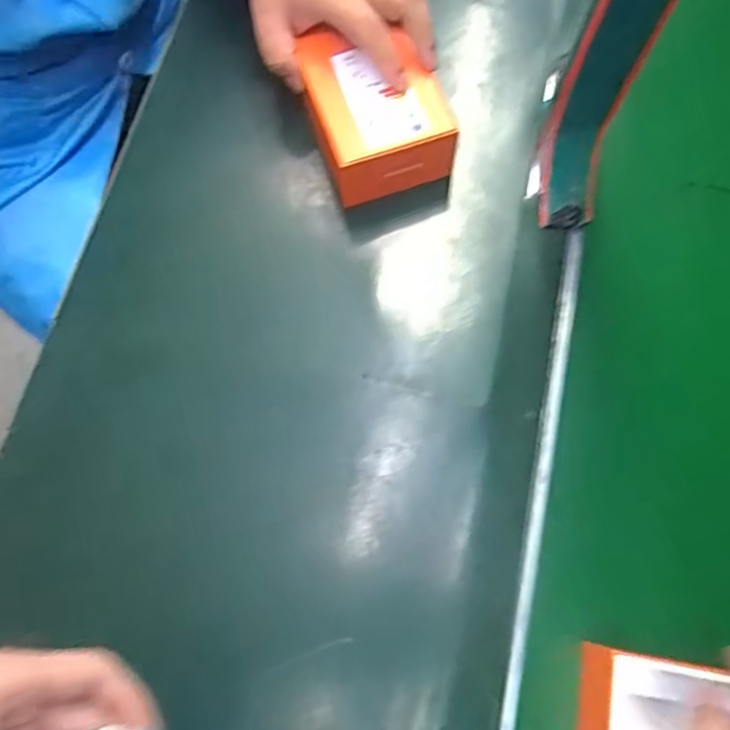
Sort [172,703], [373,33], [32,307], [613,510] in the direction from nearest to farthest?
[172,703]
[373,33]
[613,510]
[32,307]

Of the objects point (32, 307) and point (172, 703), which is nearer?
point (172, 703)

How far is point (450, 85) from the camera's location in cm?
57.3

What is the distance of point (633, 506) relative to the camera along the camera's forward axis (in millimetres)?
552

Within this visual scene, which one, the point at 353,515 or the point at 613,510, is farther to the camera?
the point at 613,510

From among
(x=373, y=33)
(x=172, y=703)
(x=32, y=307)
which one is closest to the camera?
(x=172, y=703)

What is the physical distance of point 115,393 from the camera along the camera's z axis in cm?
49.6

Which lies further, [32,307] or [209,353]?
[32,307]

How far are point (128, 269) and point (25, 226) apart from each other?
188mm

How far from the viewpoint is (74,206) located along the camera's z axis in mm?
624

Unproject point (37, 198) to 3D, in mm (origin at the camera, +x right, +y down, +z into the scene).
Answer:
(-321, -163, 623)

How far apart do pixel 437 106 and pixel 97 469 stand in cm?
38.6

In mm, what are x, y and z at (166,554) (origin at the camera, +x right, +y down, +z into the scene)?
(-145, 138, 464)

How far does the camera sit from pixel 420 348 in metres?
0.490

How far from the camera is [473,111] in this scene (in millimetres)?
566

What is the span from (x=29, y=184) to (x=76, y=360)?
25.0 cm

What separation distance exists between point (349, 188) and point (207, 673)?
37.1cm

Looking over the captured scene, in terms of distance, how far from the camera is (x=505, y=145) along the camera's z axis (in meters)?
0.557

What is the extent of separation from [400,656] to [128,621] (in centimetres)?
19.1

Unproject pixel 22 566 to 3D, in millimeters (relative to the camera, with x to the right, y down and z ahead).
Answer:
(-241, 141, 446)

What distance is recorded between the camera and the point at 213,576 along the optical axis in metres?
0.460

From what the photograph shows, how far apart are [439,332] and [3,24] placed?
1.413 ft

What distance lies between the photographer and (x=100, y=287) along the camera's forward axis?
0.511 meters
